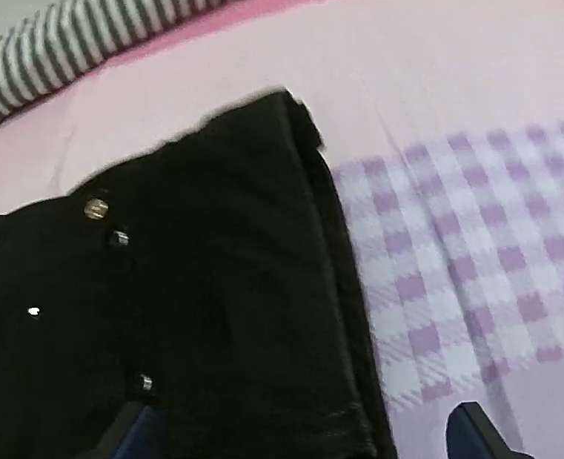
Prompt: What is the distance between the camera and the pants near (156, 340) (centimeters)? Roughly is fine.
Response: I'd say 16 cm.

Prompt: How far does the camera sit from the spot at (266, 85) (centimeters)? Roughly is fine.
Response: Looks like 32 cm.

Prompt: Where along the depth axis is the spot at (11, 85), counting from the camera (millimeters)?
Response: About 412 mm.

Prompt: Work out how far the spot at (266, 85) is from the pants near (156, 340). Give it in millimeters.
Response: Roughly 220 mm in a straight line.

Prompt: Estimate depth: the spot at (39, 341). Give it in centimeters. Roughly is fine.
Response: It's roughly 18 cm from the lens.

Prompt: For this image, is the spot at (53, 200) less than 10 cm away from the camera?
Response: no

